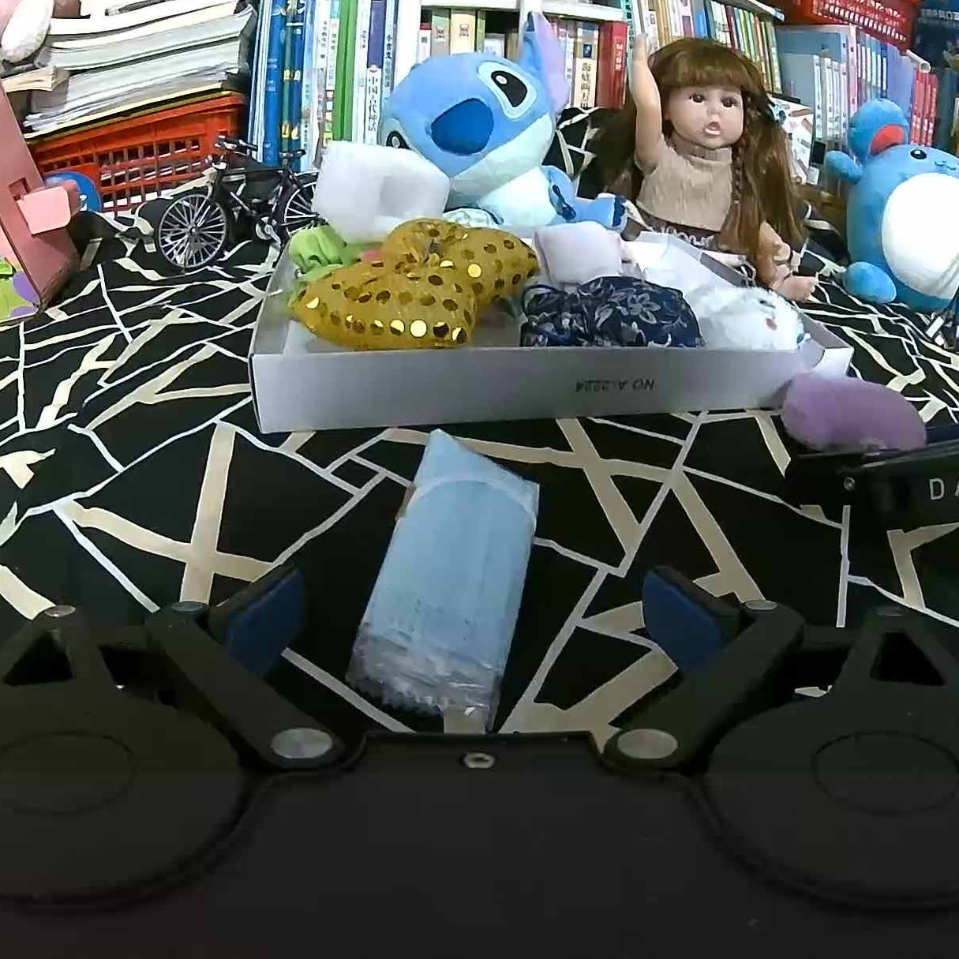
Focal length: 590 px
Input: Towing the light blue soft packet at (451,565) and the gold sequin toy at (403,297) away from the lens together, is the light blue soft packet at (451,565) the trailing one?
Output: Yes.
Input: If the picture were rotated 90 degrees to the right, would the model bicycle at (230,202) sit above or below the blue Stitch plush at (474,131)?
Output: Above.
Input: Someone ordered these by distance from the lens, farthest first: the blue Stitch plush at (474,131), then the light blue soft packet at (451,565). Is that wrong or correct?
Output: Correct.
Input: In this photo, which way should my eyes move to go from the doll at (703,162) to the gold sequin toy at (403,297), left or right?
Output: Left.
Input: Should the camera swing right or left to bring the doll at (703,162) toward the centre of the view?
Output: Right.
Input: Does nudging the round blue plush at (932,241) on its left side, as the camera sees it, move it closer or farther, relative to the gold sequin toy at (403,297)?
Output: Farther.
